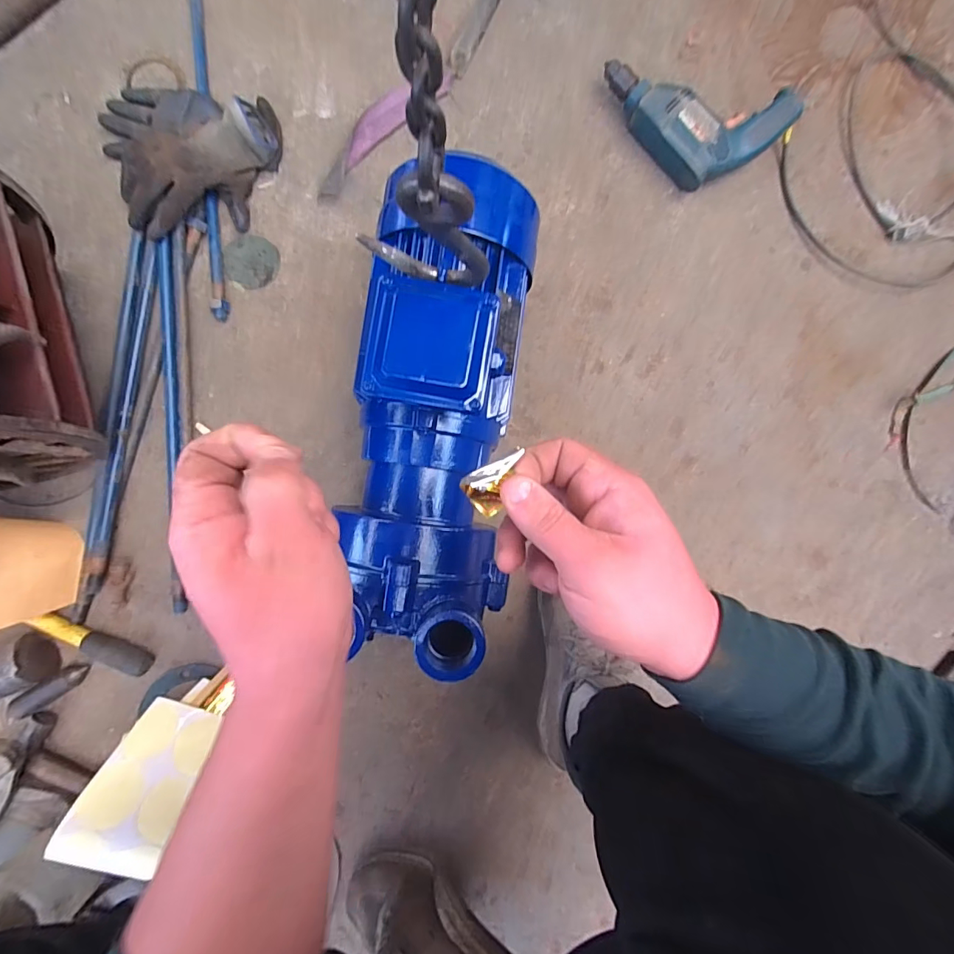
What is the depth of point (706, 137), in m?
0.61
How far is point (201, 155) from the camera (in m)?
0.58
